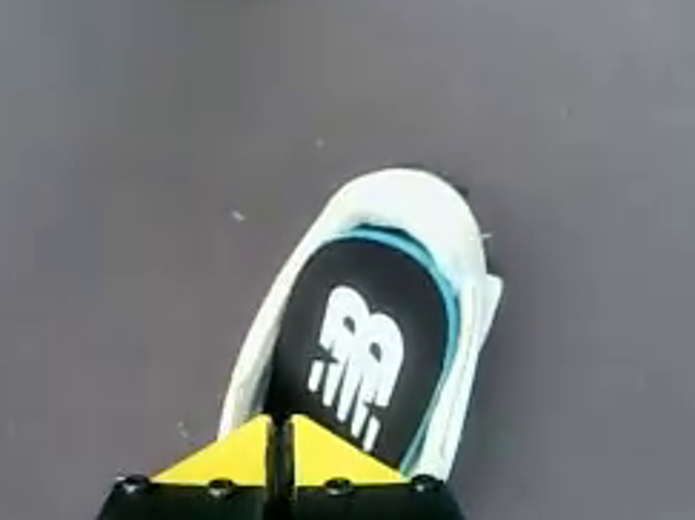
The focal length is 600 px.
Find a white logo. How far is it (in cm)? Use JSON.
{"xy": [364, 347], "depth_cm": 19.2}
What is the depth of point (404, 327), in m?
0.183
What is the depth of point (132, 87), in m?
0.329
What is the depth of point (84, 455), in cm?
28.1
